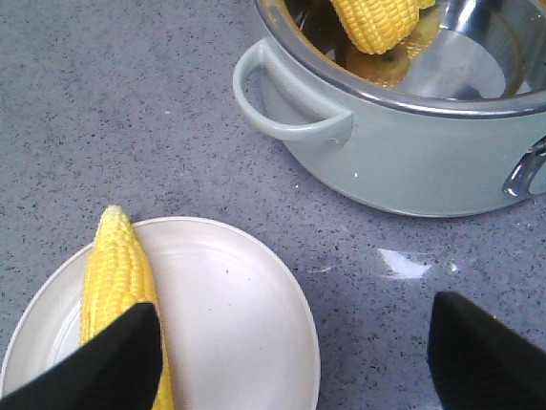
| the cream plate located at 248,325 distance (gripper tips) (centimetres) | 20.5 |
